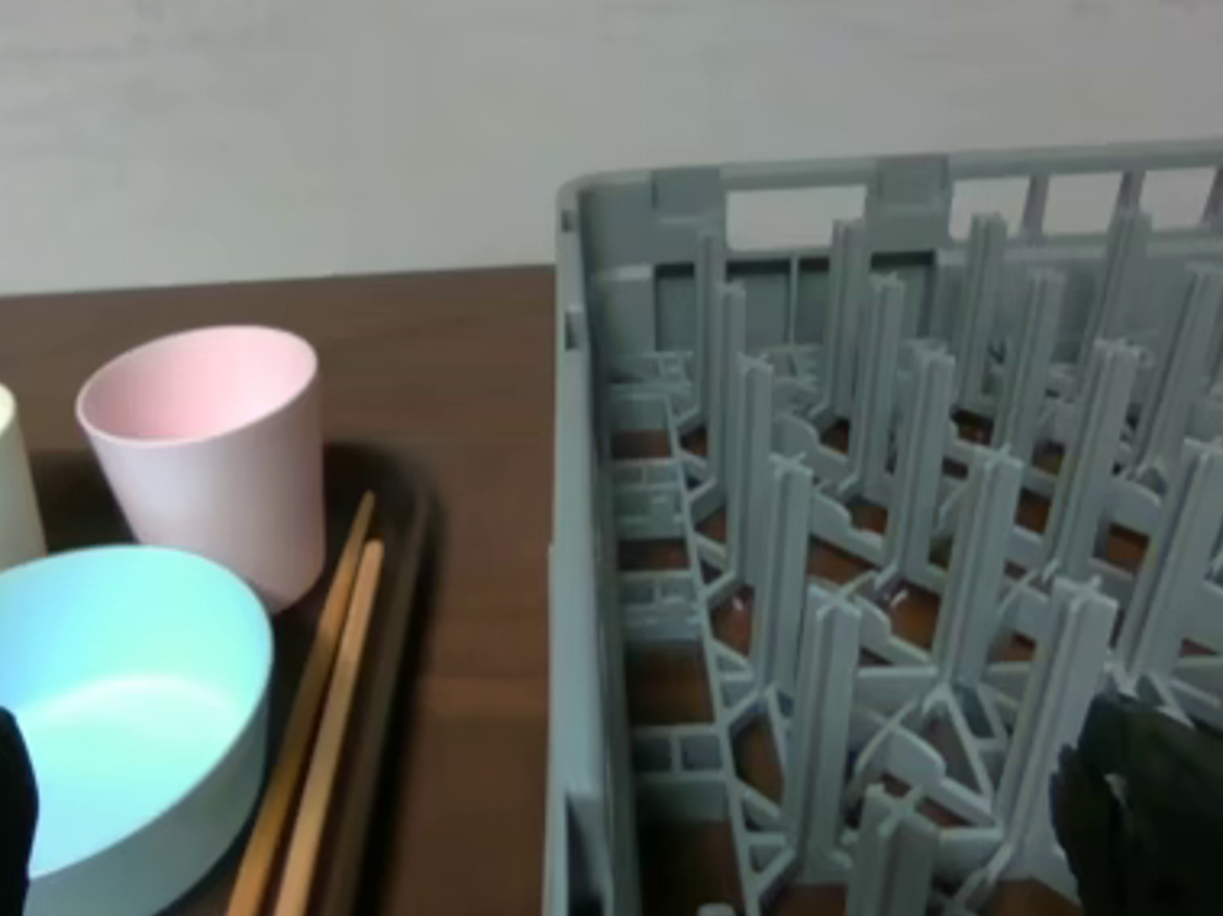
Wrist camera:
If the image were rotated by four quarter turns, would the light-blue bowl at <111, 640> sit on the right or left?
left
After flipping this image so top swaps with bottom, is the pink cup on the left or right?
left
